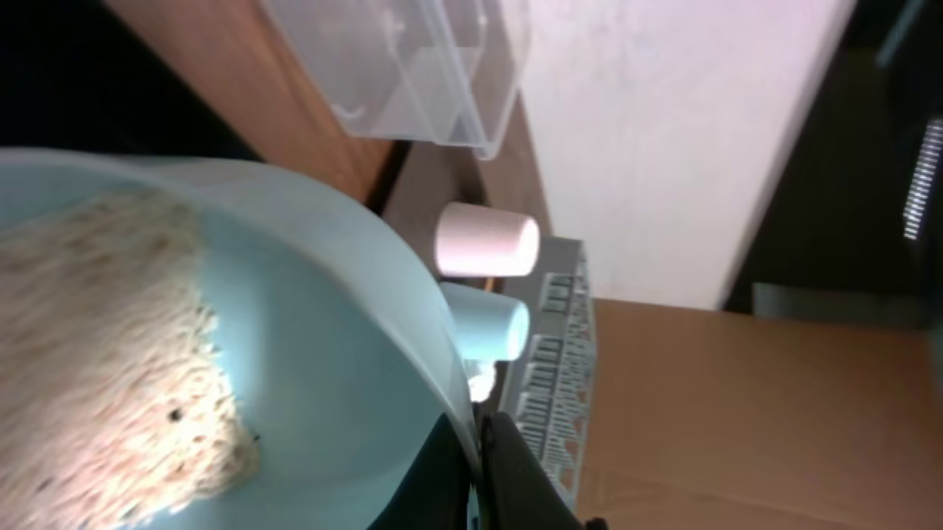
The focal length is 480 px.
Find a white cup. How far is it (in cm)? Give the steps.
Position in the image: (486, 236)
Opposite edges: (436, 239), (538, 239)
Size in pixels = 538 - 436 = 102 px
Actual size: about 9.7 cm
Distance from the camera = focal length * actual size / size in pixels = 480 * 9.7 / 102 = 45.6 cm
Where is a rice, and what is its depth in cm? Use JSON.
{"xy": [136, 376], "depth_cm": 13.3}
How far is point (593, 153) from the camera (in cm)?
75.2
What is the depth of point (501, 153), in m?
0.622
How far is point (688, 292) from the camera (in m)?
1.110
